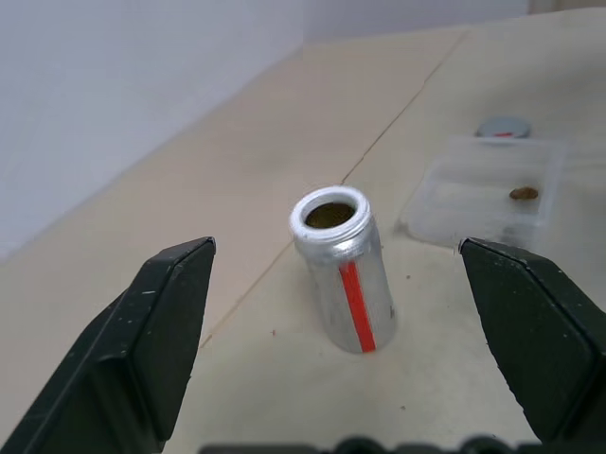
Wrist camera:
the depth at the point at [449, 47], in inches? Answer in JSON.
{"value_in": 23.3}
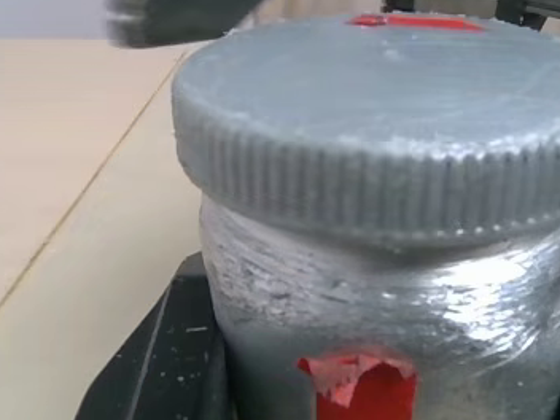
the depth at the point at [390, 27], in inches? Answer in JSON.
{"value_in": 3.0}
